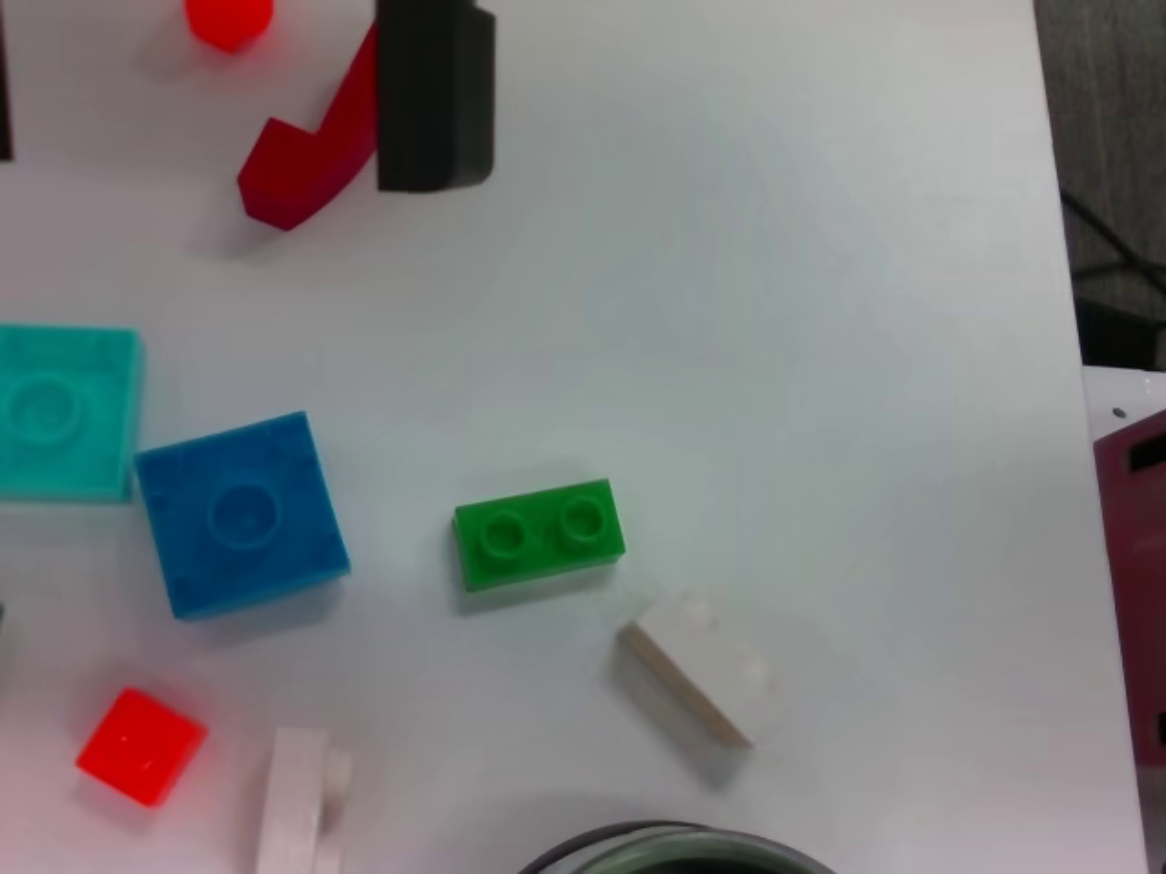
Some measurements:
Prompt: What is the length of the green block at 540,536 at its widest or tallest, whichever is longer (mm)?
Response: Best guess, 31 millimetres.

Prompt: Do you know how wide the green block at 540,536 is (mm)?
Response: It measures about 16 millimetres.

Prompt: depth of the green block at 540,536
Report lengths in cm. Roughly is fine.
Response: Approximately 21 centimetres.

